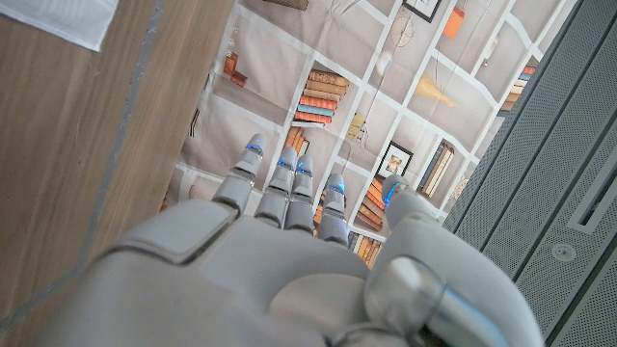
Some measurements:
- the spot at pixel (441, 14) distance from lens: 57 centimeters
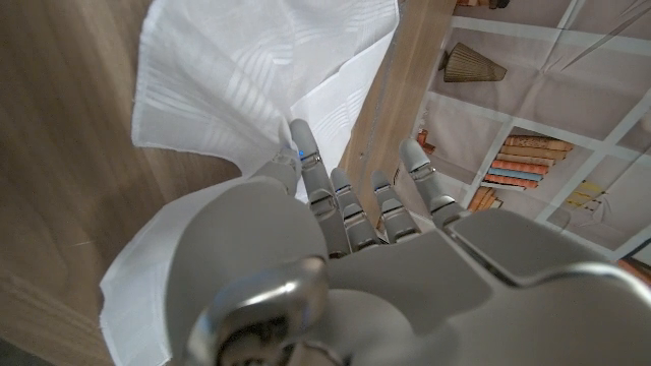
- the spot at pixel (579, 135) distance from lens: 45 centimeters
